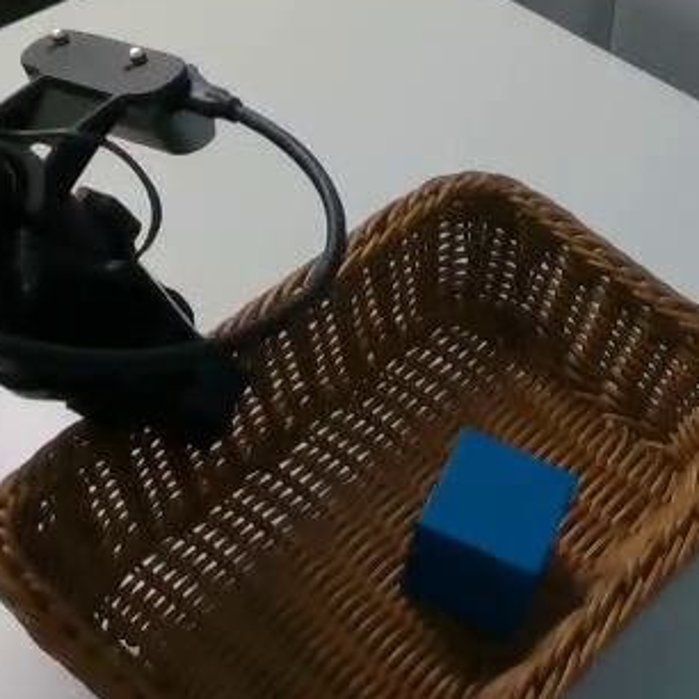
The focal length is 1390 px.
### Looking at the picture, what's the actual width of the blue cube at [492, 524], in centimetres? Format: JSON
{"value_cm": 5.3}

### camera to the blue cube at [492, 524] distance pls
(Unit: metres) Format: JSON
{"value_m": 0.528}

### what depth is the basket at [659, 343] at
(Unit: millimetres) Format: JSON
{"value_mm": 613}

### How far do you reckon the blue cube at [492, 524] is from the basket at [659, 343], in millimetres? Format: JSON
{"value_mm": 138}

